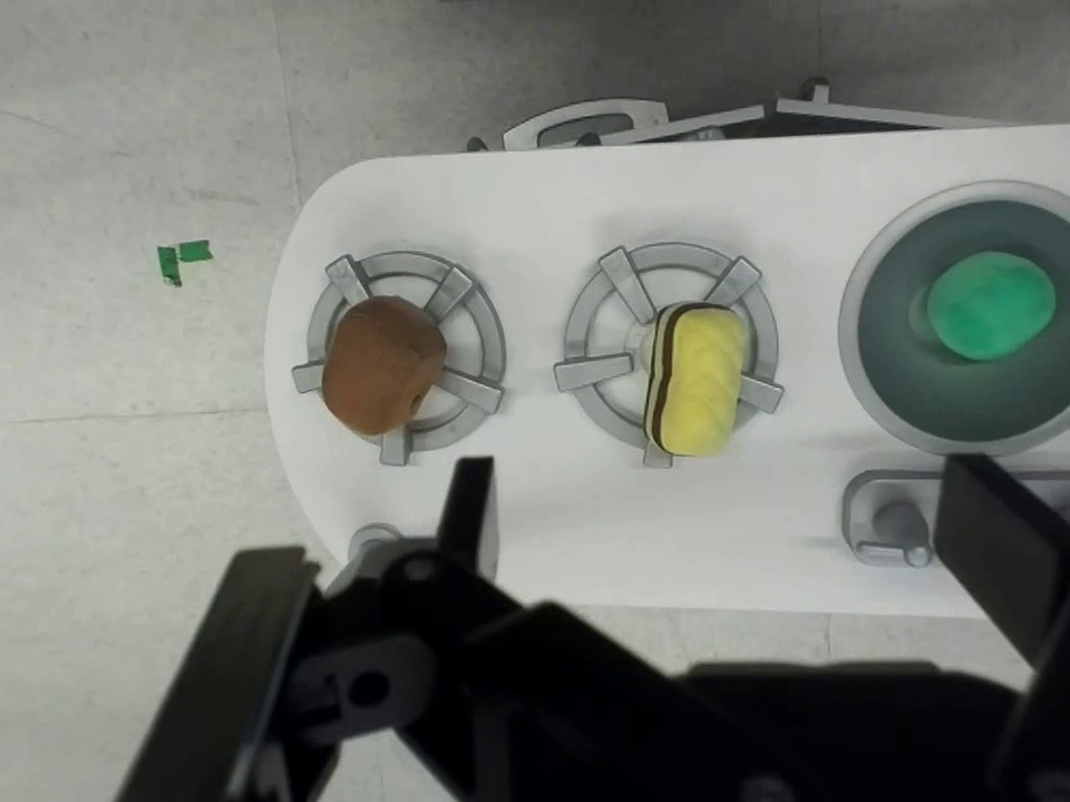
Width-wise, the brown plush comes in at 0.06 metres.
